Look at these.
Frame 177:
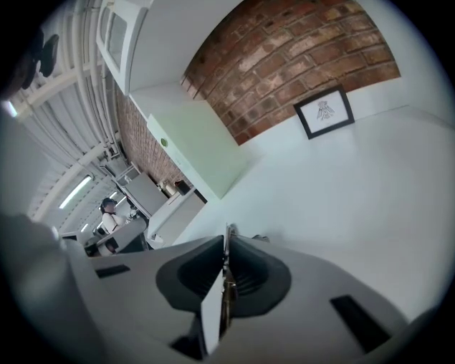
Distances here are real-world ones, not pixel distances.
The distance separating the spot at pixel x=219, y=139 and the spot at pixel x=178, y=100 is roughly 253 millimetres.
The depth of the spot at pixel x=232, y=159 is 400 millimetres.
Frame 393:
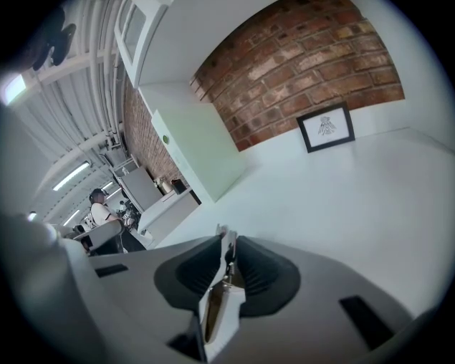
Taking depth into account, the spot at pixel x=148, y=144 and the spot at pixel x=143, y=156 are 759 millimetres apart.
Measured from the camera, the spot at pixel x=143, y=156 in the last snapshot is 1750 millimetres away.
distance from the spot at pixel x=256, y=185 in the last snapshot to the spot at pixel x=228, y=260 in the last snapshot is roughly 226 millimetres
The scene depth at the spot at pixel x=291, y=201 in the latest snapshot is 173 millimetres.
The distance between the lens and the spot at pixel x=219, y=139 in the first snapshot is 380 millimetres.
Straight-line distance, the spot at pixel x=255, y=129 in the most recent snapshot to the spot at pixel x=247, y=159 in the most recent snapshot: 142 millimetres.
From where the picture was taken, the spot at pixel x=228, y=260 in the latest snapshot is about 94 millimetres away.
